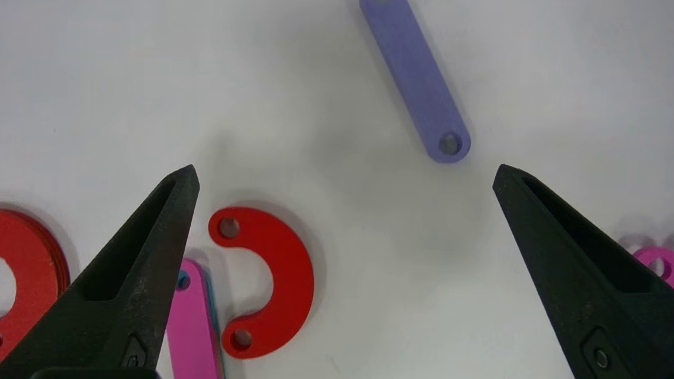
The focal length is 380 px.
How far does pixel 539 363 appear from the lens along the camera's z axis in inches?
6.76

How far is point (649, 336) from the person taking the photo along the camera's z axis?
6.7cm

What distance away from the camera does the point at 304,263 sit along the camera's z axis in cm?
16.6

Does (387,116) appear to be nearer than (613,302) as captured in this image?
No

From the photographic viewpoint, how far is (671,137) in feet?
0.559

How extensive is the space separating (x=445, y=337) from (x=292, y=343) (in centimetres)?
6.9

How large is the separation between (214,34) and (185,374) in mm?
154

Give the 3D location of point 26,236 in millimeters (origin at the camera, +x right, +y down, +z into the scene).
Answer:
(-141, 21, 166)

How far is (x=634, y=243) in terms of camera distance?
0.171 m

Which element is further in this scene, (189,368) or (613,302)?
(189,368)

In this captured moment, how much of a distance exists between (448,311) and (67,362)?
14.8cm

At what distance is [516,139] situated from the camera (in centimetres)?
17.1

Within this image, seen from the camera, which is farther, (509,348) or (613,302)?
(509,348)

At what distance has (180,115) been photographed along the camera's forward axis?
0.569ft

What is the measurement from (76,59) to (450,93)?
0.566 feet

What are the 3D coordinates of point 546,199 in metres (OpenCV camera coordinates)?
(0.056, 0.003, 0.104)

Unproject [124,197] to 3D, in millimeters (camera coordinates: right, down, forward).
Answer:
(-99, 4, 174)

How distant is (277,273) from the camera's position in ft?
0.546

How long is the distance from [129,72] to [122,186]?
0.053m

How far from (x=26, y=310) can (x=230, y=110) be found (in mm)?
131

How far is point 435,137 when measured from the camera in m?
0.166
